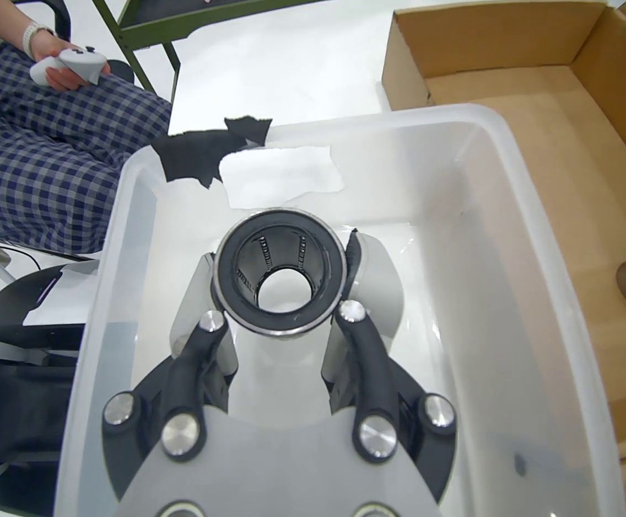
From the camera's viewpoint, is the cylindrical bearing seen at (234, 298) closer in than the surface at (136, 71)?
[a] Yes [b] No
[a] Yes
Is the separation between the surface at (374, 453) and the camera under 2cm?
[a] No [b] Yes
[a] No
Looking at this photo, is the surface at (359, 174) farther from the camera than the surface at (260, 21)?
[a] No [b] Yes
[a] No
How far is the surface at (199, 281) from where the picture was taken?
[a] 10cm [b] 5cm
[a] 10cm
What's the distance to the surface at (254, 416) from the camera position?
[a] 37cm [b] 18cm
[b] 18cm
